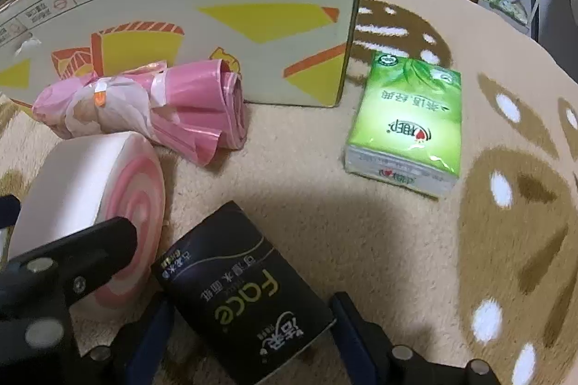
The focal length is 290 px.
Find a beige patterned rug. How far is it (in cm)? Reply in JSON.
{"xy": [414, 262], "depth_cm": 11.8}
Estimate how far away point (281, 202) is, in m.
0.137
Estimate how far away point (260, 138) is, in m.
0.151
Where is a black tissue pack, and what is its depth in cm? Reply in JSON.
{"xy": [242, 299], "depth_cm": 10.3}
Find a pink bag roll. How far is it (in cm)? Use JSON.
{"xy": [149, 113], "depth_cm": 11.2}
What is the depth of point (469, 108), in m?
0.140
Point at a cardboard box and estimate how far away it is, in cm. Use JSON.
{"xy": [181, 7], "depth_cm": 9.4}
